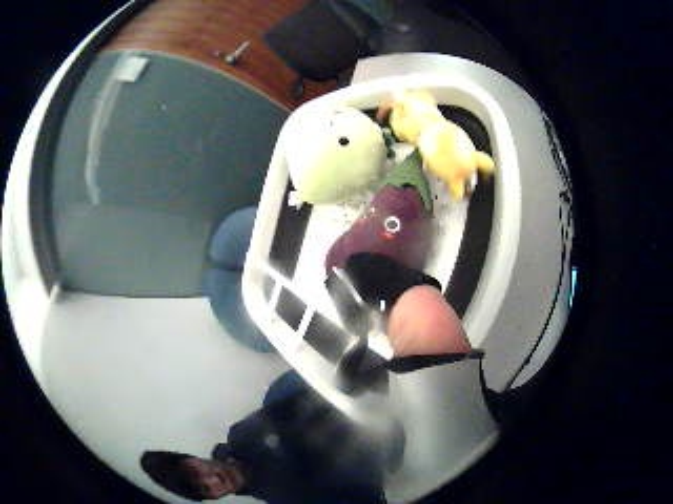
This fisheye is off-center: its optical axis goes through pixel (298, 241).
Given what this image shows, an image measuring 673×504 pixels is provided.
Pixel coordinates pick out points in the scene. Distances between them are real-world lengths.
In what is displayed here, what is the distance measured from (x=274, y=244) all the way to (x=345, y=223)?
12.6cm

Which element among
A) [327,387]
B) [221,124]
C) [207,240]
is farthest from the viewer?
[207,240]

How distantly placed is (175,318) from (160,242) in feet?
1.958

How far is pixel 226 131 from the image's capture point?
2.503 ft

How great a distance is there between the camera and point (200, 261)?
3.614 ft

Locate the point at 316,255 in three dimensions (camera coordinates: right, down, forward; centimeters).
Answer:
(2.9, 2.3, 26.4)

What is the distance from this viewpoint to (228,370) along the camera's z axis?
0.834 m

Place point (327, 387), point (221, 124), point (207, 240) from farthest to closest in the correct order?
1. point (207, 240)
2. point (221, 124)
3. point (327, 387)

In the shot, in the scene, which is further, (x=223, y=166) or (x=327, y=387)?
(x=223, y=166)

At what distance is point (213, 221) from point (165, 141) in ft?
1.910

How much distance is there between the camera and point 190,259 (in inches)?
41.01

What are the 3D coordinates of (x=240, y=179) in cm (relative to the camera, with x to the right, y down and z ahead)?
(-37.3, -40.0, 98.0)

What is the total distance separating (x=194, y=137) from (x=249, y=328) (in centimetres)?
121.6

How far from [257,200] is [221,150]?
1.400 ft

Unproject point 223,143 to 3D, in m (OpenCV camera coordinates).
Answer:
(-0.431, -0.564, 0.799)

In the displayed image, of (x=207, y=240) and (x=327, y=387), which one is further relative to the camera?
(x=207, y=240)

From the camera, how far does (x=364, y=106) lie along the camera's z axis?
0.164 metres

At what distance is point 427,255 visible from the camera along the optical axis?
0.171 metres

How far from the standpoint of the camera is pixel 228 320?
103.3cm

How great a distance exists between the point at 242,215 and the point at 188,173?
1.344 feet

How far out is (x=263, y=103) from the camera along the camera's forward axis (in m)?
0.778

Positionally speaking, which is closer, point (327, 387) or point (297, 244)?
point (327, 387)

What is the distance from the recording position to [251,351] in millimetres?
1044
